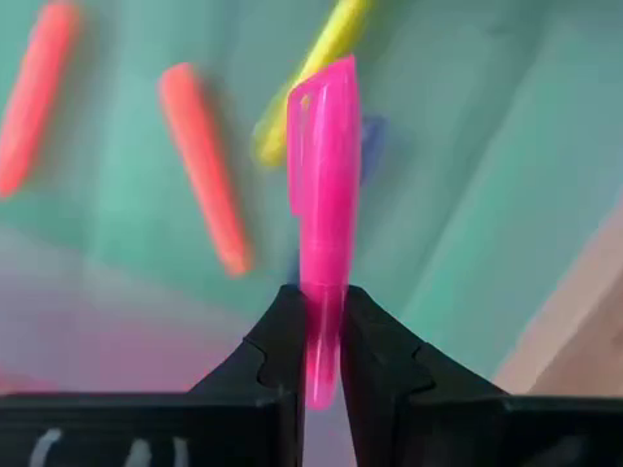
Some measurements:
Need depth of the pink marker at (323, 195) from the camera. Measure in meters. Just the number. -> 0.088
Tell me how far into the scene the spot at (73, 213) sits, measured from the camera. Measure in meters. Just the number. -> 0.187
How long would a straight line from the pink marker at (323, 195) to the spot at (439, 361) be (meters)? Just the number. -> 0.039
What's the straight distance from the spot at (73, 213) over to the spot at (92, 348) (meters)? Just the number. -> 0.064
I'd like to know which is nearer the camera: the spot at (598, 27) or the spot at (97, 335). -> spot at (598, 27)
